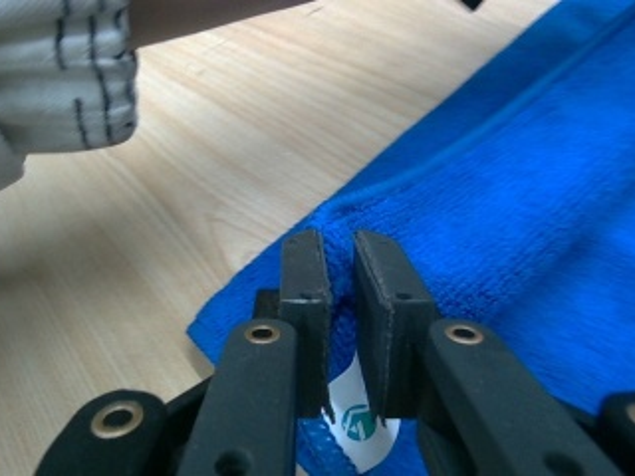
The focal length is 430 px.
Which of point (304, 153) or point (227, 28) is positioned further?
point (227, 28)

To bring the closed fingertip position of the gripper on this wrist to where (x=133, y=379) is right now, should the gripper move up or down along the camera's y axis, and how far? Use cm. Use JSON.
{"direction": "down", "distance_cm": 4.5}

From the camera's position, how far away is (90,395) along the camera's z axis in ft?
0.491

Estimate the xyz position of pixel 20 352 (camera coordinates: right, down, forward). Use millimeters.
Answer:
(-117, 45, 164)

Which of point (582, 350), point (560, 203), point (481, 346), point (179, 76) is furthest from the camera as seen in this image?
point (179, 76)

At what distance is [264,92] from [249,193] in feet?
0.277

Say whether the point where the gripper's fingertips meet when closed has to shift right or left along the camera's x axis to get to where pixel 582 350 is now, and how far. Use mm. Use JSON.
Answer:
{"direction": "right", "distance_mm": 77}

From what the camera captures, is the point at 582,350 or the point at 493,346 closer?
the point at 493,346

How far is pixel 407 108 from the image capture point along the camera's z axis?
0.753 feet

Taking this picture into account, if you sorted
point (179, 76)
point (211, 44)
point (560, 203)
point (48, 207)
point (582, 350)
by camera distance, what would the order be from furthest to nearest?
point (211, 44) → point (179, 76) → point (48, 207) → point (560, 203) → point (582, 350)

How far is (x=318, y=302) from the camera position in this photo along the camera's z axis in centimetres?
7.6

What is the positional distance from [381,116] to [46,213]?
0.592 feet

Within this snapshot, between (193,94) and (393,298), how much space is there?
23.4 cm

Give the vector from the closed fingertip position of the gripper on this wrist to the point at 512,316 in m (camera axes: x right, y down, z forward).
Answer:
(0.060, 0.019, 0.031)

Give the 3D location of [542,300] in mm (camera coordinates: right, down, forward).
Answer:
(76, 21, 148)

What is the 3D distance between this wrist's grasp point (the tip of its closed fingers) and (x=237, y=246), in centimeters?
8.1

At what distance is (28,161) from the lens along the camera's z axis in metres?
0.244

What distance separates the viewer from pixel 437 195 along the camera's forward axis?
159 millimetres

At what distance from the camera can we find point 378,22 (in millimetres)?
293

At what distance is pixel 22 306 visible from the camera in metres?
0.178

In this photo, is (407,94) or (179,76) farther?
(179,76)

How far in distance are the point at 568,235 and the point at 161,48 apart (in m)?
0.291

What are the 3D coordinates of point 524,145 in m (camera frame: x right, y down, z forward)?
(0.081, -0.036, 0.172)

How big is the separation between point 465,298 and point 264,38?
24.7cm

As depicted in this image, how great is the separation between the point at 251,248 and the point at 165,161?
0.083 m

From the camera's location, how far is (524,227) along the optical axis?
14.6 centimetres

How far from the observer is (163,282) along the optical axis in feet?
0.582
